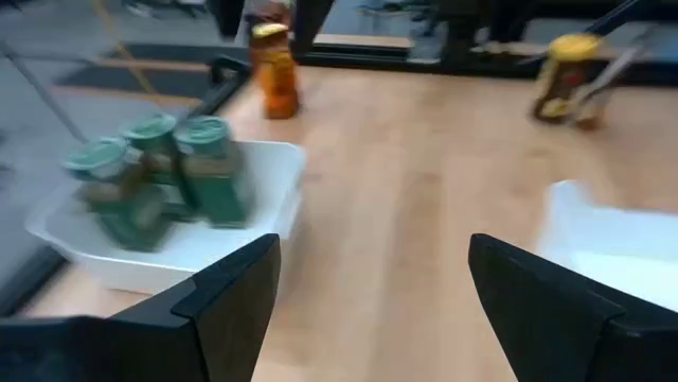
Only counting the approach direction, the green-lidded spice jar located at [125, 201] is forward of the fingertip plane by 18 centimetres.
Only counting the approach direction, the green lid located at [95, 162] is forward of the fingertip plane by 17 centimetres.
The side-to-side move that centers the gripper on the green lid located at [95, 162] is 21 centimetres to the left.
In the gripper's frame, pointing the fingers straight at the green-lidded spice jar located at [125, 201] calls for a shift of 20 centimetres to the left and 5 centimetres down.
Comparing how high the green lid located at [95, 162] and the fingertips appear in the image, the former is higher.
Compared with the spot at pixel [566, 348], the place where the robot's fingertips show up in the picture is higher.
